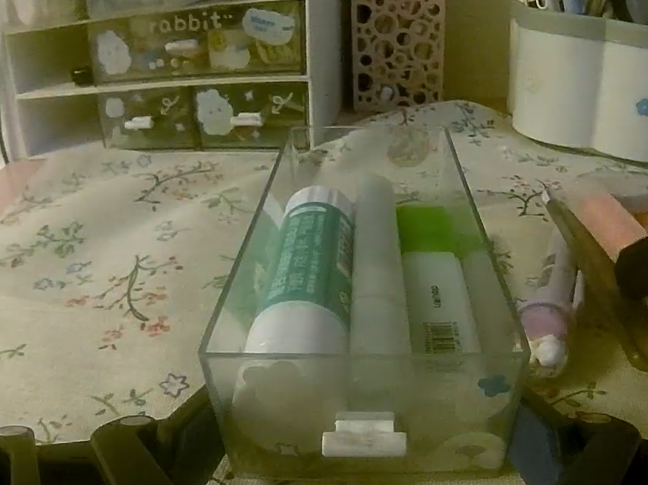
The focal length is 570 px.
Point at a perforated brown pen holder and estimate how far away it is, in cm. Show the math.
Position in the image: (398, 30)
Endpoints: (352, 49), (444, 49)
Span in pixels = 444 - 352 = 92 px
Actual span ~ 6.7 cm
Depth = focal length * actual span / span in pixels = 570 * 6.7 / 92 = 41.5 cm
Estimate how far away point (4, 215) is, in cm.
27.4
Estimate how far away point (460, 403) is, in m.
0.125
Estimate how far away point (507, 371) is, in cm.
12.2
